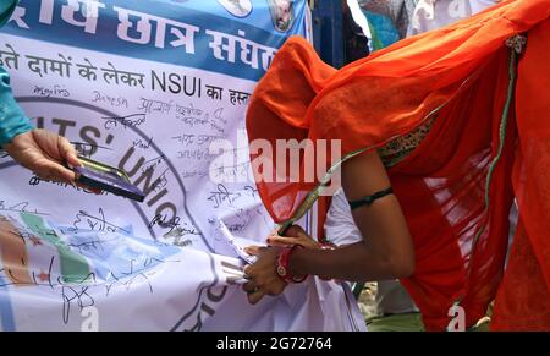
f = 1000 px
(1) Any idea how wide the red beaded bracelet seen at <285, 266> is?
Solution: 6.0 centimeters
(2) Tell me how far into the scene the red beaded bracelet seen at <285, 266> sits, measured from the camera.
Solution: 171.6 centimeters
